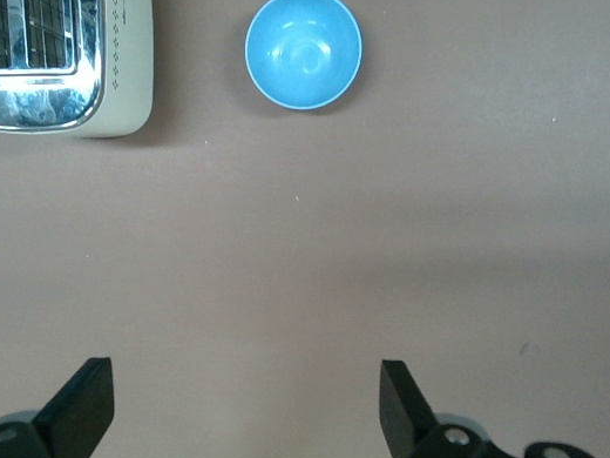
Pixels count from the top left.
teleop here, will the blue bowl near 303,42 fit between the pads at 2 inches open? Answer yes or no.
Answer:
No
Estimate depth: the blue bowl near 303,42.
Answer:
Approximately 55.9 centimetres
